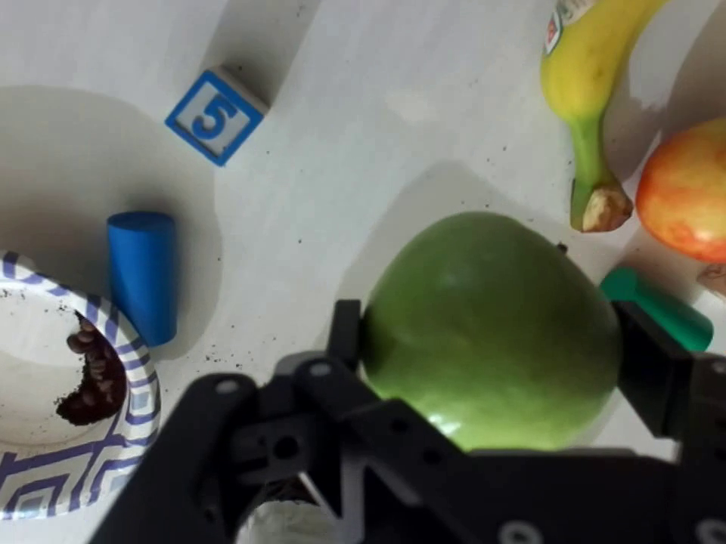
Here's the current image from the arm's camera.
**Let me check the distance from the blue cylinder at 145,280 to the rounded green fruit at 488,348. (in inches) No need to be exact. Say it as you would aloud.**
seven inches

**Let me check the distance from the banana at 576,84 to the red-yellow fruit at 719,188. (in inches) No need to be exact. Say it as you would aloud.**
three inches

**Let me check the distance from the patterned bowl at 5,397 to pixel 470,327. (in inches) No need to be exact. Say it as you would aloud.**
eleven inches

